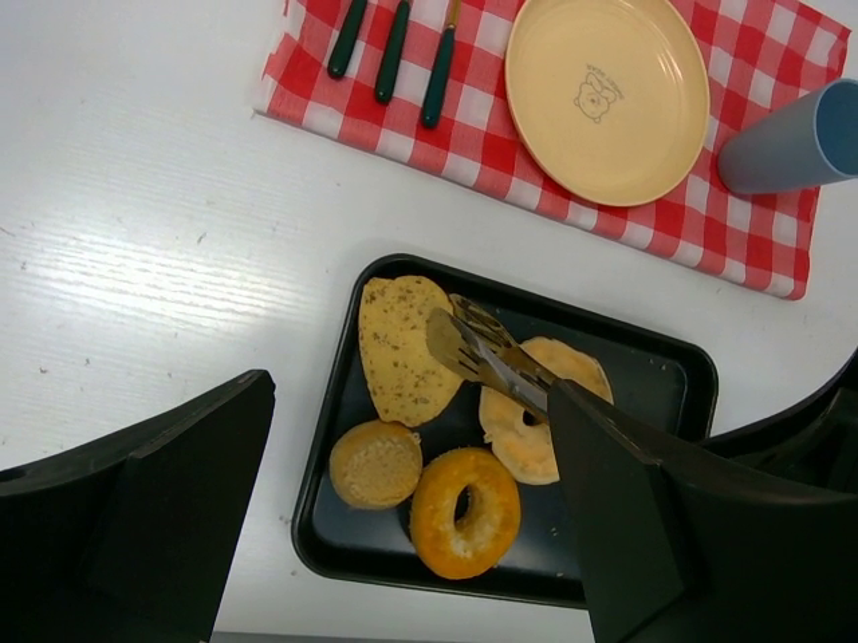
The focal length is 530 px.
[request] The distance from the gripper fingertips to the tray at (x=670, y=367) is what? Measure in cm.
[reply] approx 40.8 cm
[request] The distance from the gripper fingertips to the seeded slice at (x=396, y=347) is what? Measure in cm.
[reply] approx 23.5 cm
